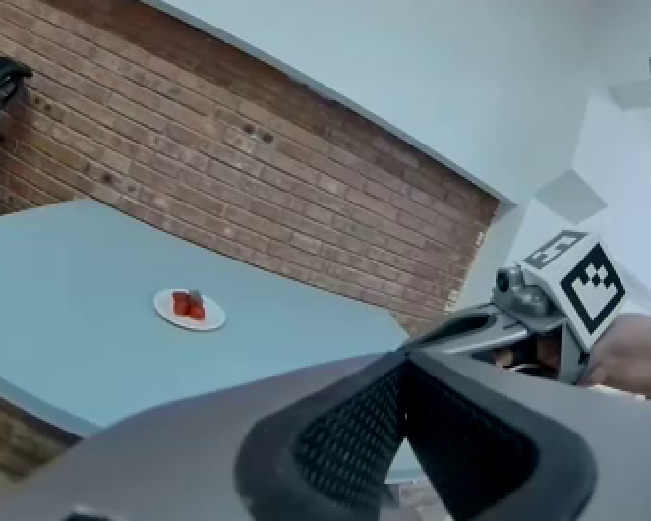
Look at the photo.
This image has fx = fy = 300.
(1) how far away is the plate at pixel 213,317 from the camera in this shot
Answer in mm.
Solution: ~664 mm
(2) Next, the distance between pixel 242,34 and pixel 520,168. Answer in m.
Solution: ~1.177 m
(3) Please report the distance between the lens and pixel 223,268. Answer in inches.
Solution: ~38.1 in
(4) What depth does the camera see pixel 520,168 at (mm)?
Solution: ~1040 mm
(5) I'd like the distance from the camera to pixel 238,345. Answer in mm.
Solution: ~620 mm
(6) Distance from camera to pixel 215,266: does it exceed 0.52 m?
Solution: yes
